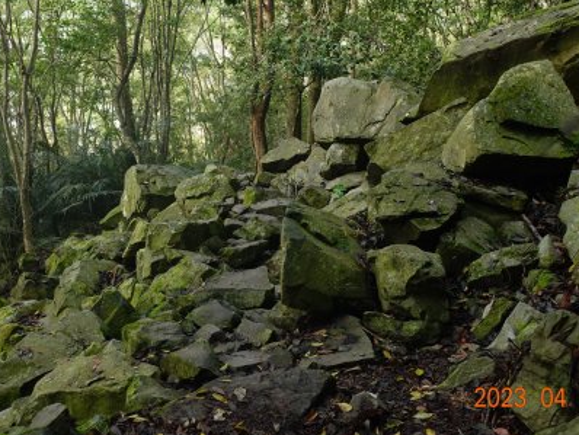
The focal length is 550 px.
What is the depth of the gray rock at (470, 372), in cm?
336.7
